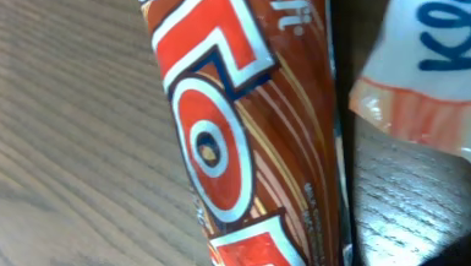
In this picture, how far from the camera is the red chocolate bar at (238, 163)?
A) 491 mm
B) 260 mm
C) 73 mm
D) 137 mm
C)
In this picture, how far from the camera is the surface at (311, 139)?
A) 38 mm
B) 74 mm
B)
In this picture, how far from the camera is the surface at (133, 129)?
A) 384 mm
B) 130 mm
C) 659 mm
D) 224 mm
B)
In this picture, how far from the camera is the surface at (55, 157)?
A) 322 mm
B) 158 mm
B)
